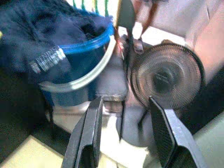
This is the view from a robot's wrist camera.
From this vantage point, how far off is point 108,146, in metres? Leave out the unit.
0.834
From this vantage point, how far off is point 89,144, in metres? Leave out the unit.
0.070
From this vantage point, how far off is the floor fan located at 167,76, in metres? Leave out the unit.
0.626
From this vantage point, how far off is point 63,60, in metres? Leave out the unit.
0.309
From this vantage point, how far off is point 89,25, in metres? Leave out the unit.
0.405
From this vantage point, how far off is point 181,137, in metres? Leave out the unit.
0.069
